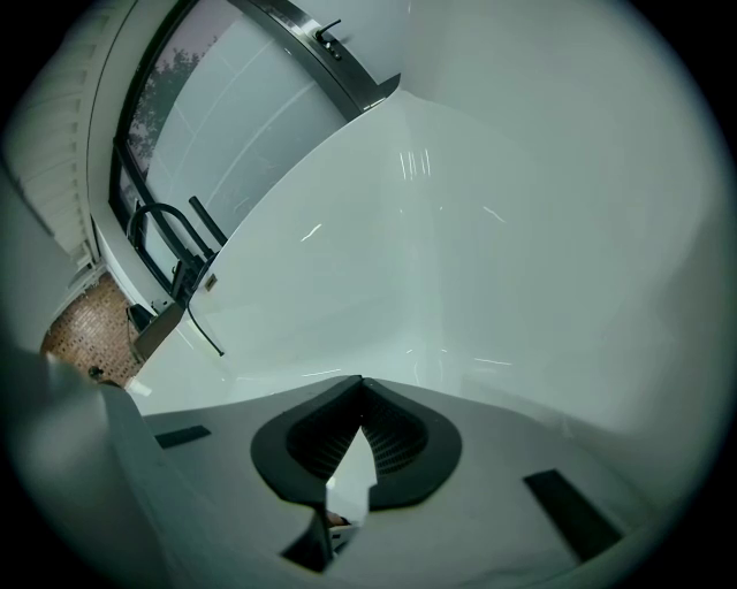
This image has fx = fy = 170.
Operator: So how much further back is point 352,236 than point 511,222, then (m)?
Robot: 0.097 m
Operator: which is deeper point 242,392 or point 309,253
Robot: point 242,392
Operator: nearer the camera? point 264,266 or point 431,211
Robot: point 431,211
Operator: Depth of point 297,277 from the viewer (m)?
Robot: 0.353 m
